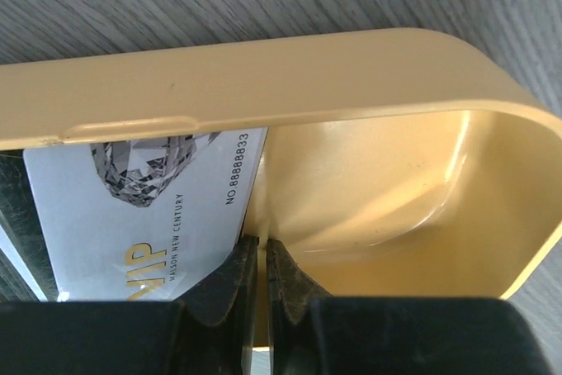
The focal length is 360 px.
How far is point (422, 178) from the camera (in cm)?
12.9
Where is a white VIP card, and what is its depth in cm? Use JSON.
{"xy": [143, 200], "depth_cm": 10.0}
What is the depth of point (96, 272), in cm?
11.8
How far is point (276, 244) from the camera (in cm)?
12.9
